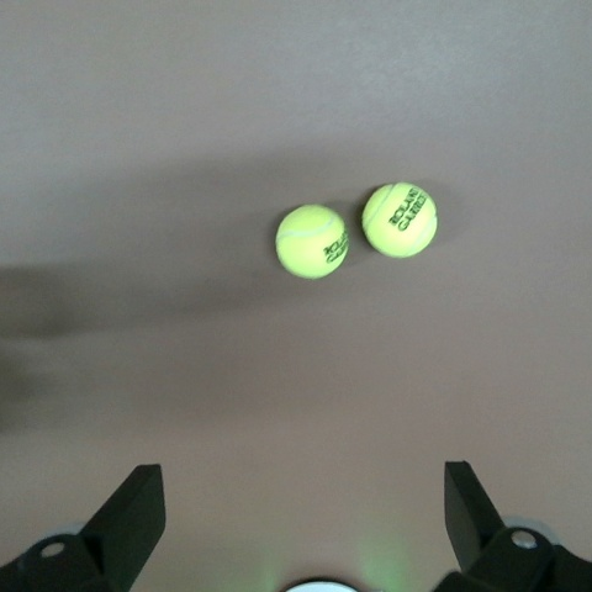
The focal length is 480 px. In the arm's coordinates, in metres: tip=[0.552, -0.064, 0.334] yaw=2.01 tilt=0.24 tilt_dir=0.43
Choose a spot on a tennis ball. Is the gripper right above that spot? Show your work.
Tennis ball: at (312, 241)
Spot straight below the gripper: (321, 252)
Error right in the picture ≈ -0.007 m
Error up in the picture ≈ 0.010 m
Picture right, in the arm's axes = (cos(yaw), sin(yaw)) = (cos(2.01), sin(2.01)) = (-0.425, 0.905)
Picture up, in the arm's axes = (-sin(yaw), cos(yaw)) = (-0.905, -0.425)
Move = error right × picture right + error up × picture up = -0.007 × (-0.425, 0.905) + 0.010 × (-0.905, -0.425) = (-0.006, -0.011) m
Target = tip + move = (0.552, -0.064) + (-0.006, -0.011) = (0.546, -0.075) m
Distance to move = √((-0.006)² + (-0.011)²) = 0.013 m
Lined up (within 0.02 m)? 0.013 < 0.02, so yes
